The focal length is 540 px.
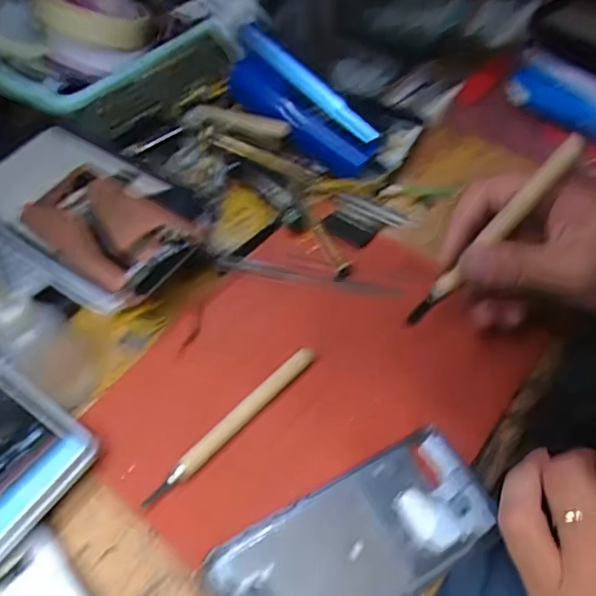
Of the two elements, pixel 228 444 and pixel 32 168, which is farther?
pixel 32 168

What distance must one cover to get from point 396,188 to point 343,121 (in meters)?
0.066

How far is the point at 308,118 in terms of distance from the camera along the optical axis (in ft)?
1.304

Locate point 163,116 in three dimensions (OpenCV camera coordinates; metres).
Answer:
(-0.109, -0.147, 0.438)

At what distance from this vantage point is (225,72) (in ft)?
1.358

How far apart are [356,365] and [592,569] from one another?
0.566 feet

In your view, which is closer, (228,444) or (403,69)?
(228,444)

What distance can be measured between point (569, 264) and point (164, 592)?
26.4 cm

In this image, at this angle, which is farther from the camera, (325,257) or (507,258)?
(325,257)

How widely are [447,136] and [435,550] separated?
323mm

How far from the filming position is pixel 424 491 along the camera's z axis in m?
0.289

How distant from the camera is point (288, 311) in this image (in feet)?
1.183

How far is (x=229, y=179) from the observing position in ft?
1.361

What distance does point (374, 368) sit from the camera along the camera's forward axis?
342 mm

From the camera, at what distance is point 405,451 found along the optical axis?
302 millimetres

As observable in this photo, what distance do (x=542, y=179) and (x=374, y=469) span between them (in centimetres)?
17.5

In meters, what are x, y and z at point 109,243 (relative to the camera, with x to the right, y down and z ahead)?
(-0.121, -0.035, 0.347)

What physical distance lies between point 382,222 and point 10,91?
0.282 metres

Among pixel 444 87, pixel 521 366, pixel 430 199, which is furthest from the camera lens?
pixel 444 87

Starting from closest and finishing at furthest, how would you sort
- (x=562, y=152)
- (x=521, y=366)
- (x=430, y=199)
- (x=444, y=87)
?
(x=562, y=152)
(x=521, y=366)
(x=430, y=199)
(x=444, y=87)

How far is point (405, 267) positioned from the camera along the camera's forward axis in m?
0.374

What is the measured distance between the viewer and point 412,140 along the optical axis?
446 millimetres

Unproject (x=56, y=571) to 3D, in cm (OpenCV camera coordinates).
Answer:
(-12.3, 13.9, 27.5)
